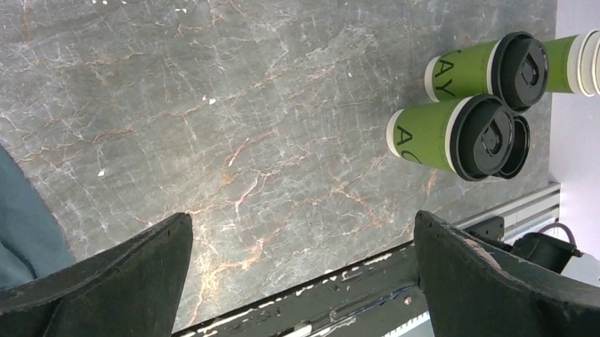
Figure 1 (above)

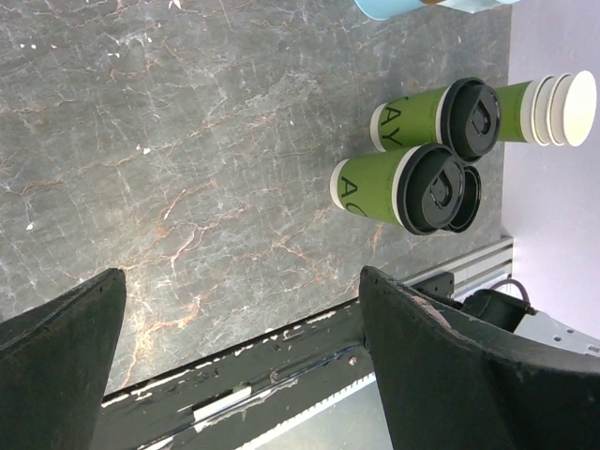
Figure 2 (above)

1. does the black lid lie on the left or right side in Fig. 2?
Right
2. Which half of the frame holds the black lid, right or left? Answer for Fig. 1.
Right
